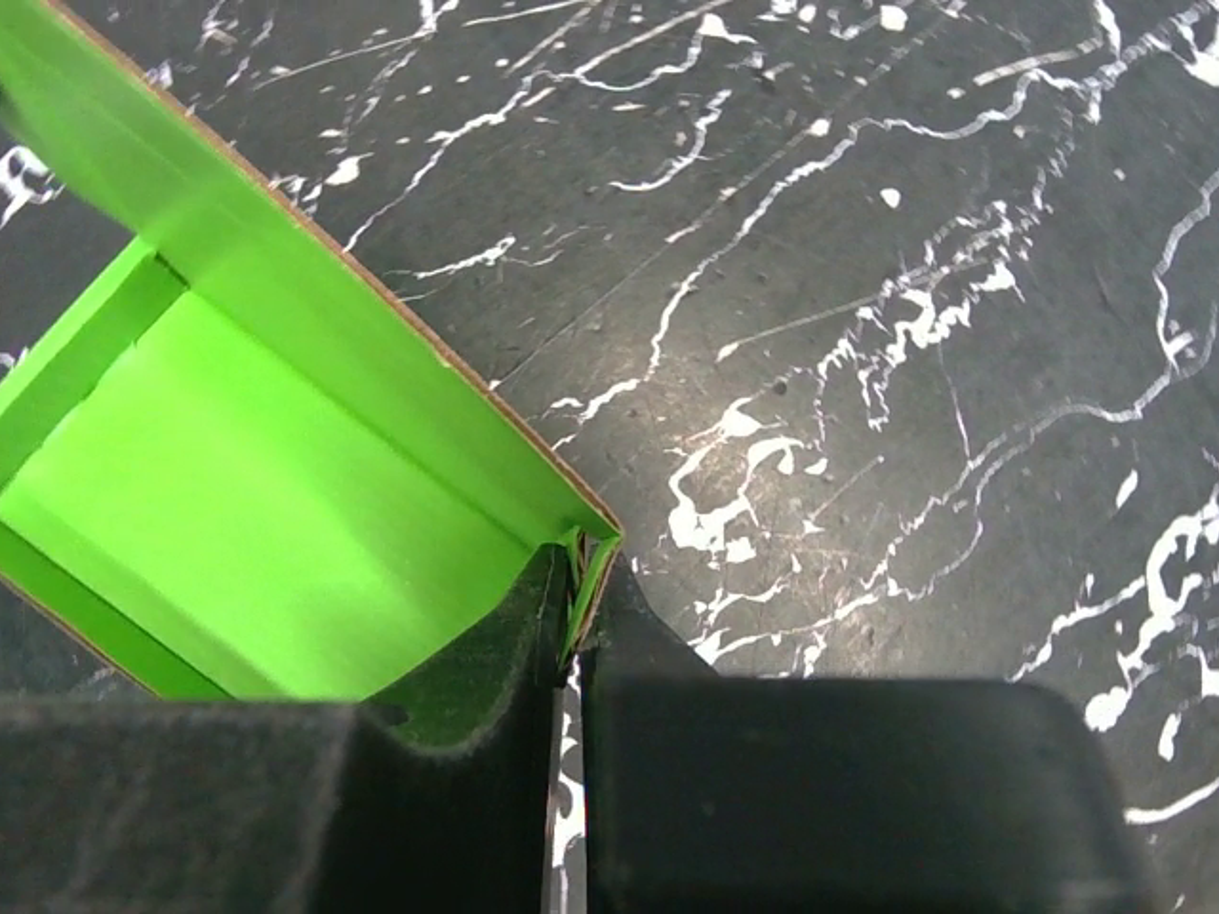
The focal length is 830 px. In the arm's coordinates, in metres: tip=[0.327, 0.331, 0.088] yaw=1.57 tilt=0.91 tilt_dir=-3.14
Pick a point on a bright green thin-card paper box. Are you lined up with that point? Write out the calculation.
Bright green thin-card paper box: pixel (246, 480)
Spot straight below the gripper: (588, 540)
Offset right in the picture ≈ -0.087 m
Offset up in the picture ≈ 0.017 m
Picture right, in the arm's axes = (cos(yaw), sin(yaw)) = (cos(1.57), sin(1.57)) = (0.001, 1.000)
Picture up, in the arm's axes = (-sin(yaw), cos(yaw)) = (-1.000, 0.001)
Move = offset right × picture right + offset up × picture up = -0.087 × (0.001, 1.000) + 0.017 × (-1.000, 0.001) = (-0.017, -0.087) m
Target = tip + move = (0.327, 0.331) + (-0.017, -0.087) = (0.310, 0.244) m
Distance to move = √((-0.017)² + (-0.087)²) = 0.089 m
Lined up (within 0.02 m)? 0.089 ≥ 0.02, so no
